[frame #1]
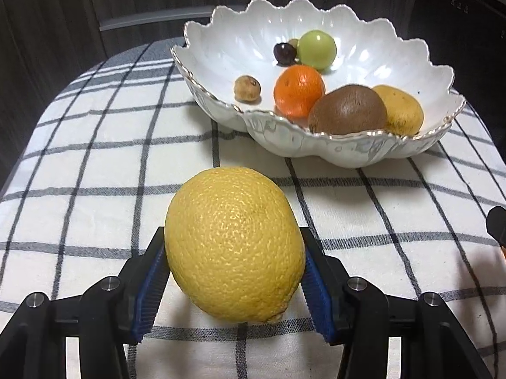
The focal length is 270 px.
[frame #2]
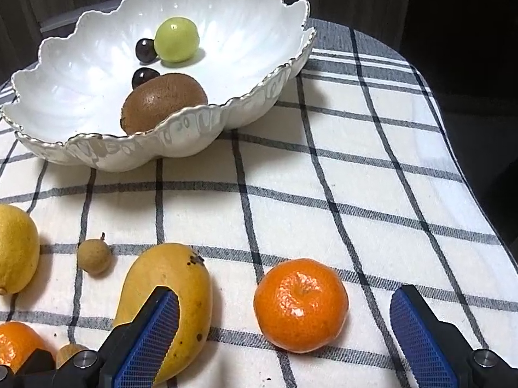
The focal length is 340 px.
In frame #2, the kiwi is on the left.
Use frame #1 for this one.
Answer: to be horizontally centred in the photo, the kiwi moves left.
